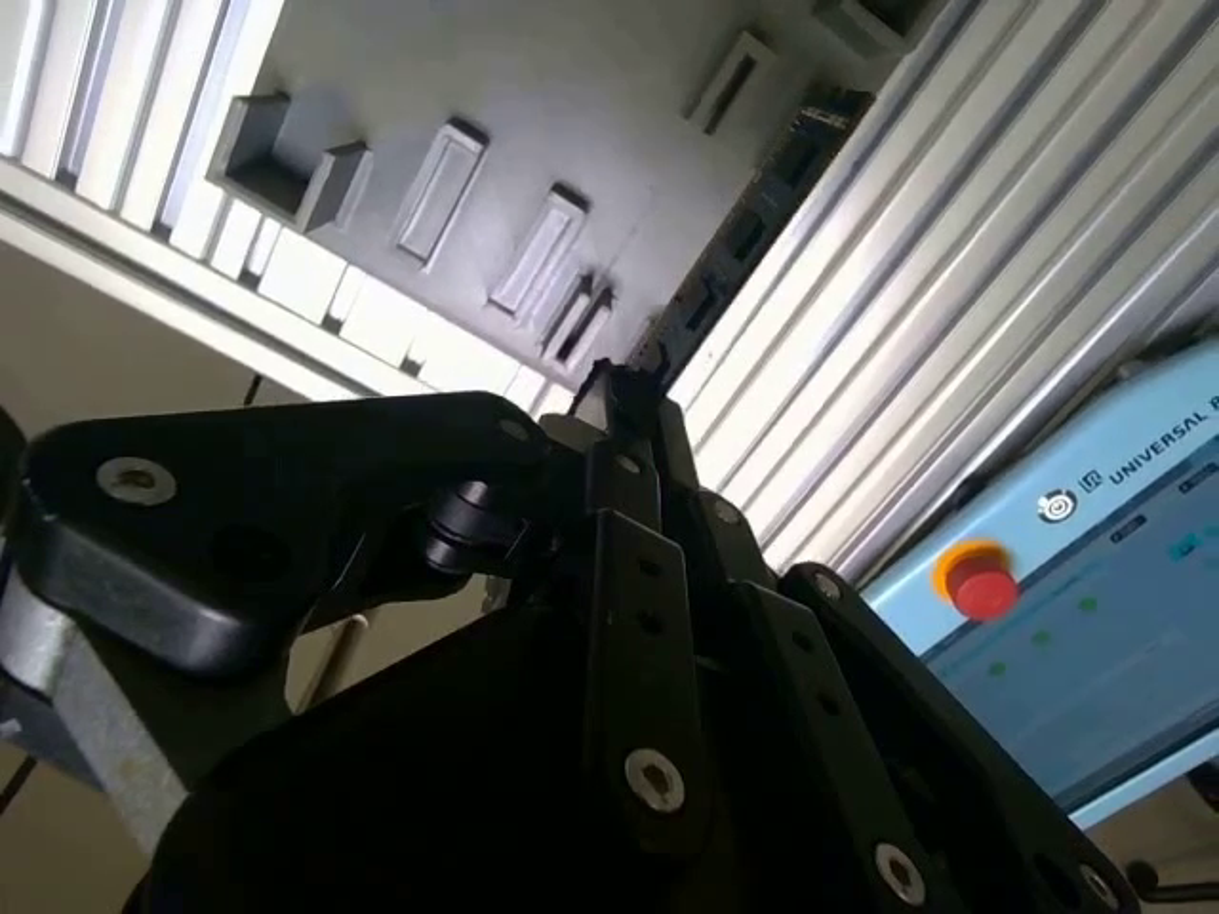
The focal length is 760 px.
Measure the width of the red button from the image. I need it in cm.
2.6 cm
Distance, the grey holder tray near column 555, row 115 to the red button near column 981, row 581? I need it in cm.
27.4 cm
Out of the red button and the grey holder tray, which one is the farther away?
the red button
